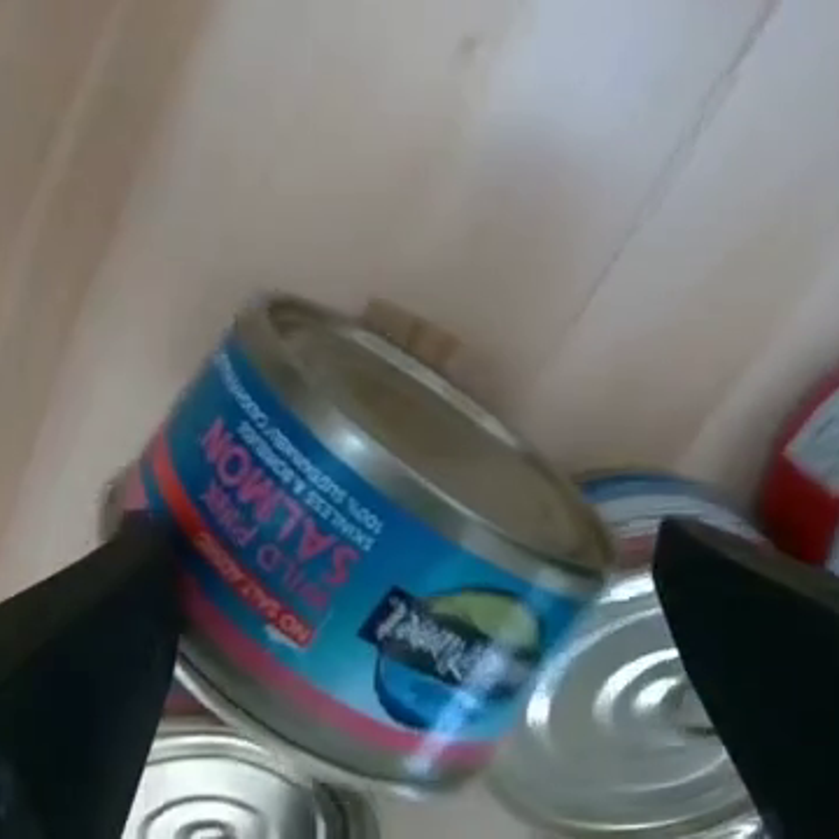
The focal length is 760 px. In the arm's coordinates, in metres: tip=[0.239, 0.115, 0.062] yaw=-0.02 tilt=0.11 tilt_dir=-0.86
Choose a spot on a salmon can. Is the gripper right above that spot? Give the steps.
Salmon can: at (399, 555)
Going straight down, the gripper lands at: (427, 552)
Gap right in the image ≈ -0.006 m
Gap up in the image ≈ 0.009 m
Image right, in the arm's axes = (cos(yaw), sin(yaw)) = (cos(-0.02), sin(-0.02)) = (1.000, -0.020)
Image up, in the arm's axes = (-sin(yaw), cos(yaw)) = (0.020, 1.000)
Move = gap right × image right + gap up × image up = -0.006 × (1.000, -0.020) + 0.009 × (0.020, 1.000) = (-0.006, 0.009) m
New position = tip + move = (0.239, 0.115) + (-0.006, 0.009) = (0.233, 0.124) m
Length of the move = √((-0.006)² + 0.009²) = 0.011 m
Lined up (within 0.02 m)? 0.011 < 0.02, so yes
